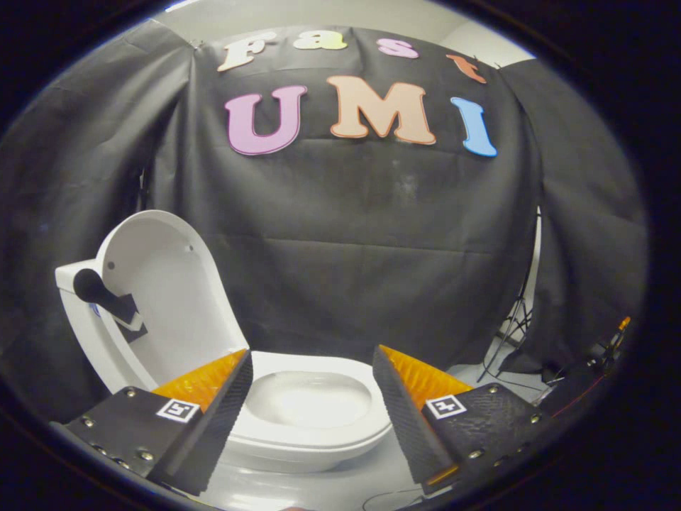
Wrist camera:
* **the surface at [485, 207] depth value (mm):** 716
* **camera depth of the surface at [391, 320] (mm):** 762
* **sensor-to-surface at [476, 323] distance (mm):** 798
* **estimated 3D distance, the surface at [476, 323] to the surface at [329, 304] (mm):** 614
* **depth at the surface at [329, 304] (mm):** 758
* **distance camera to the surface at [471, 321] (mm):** 786
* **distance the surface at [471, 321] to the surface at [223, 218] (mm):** 1030
